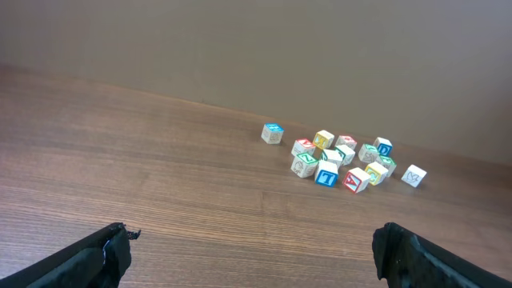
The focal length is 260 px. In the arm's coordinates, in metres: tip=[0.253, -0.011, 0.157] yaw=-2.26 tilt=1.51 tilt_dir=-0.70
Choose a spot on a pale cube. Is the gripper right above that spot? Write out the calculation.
Pale cube: at (305, 164)
Going straight down, the gripper lands: below the picture
Error right in the picture ≈ 0.115 m
Error up in the picture ≈ 0.291 m
Picture right, in the arm's axes = (cos(yaw), sin(yaw)) = (cos(-2.26), sin(-2.26)) = (-0.636, -0.772)
Picture up, in the arm's axes = (-sin(yaw), cos(yaw)) = (0.772, -0.636)
Move = error right × picture right + error up × picture up = 0.115 × (-0.636, -0.772) + 0.291 × (0.772, -0.636) = (0.152, -0.274) m
Target = tip + move = (0.253, -0.011) + (0.152, -0.274) = (0.405, -0.285) m
Length of the move = √(0.152² + (-0.274)²) = 0.313 m
Lined up (within 0.02 m)? 0.313 ≥ 0.02, so no
